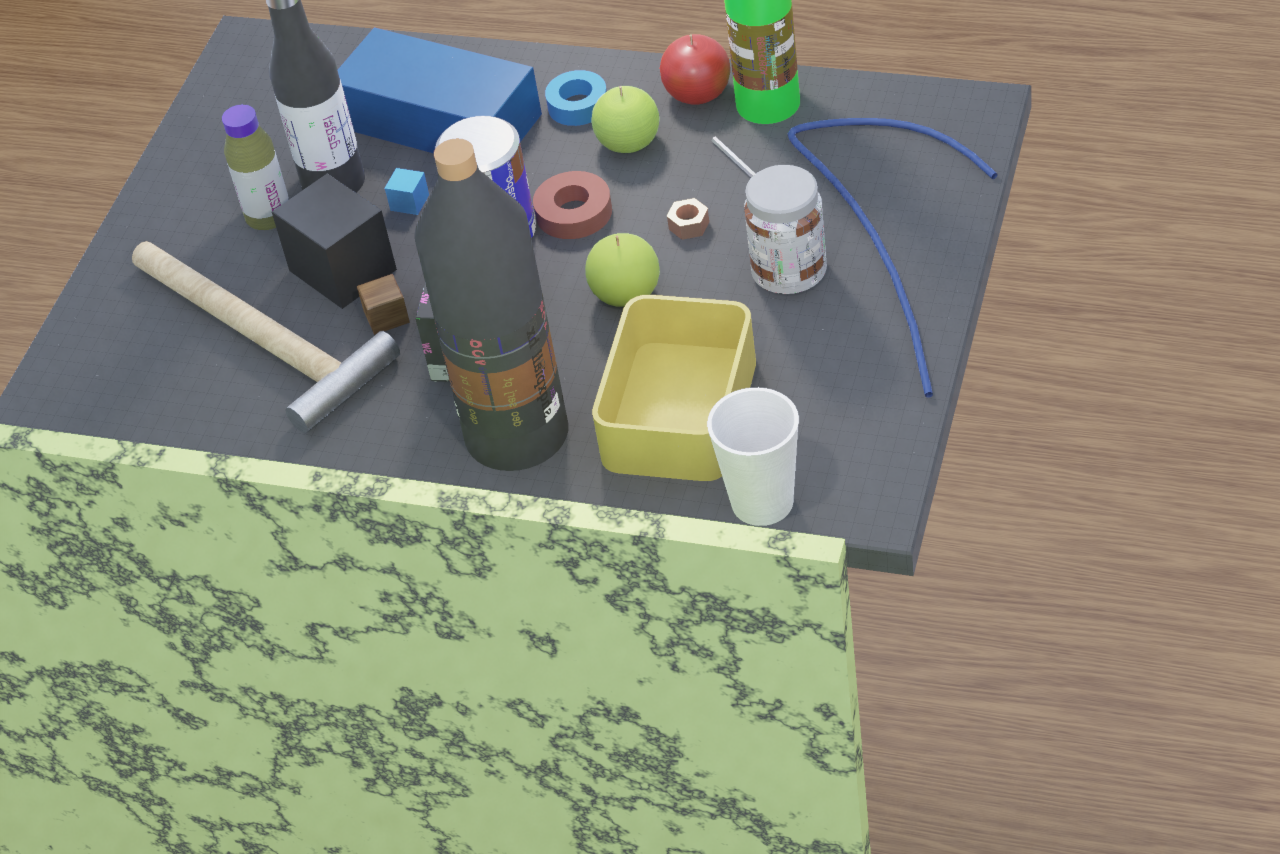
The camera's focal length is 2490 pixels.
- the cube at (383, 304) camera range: 215 centimeters.
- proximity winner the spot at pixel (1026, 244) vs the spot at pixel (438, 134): The spot at pixel (438, 134).
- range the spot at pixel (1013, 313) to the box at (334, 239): 135 centimeters.
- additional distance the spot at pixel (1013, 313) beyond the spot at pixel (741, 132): 97 centimeters.
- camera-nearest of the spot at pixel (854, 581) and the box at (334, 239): The box at (334, 239).
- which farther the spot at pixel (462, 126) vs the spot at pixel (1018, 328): The spot at pixel (1018, 328).
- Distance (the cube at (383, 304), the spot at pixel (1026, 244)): 142 centimeters.
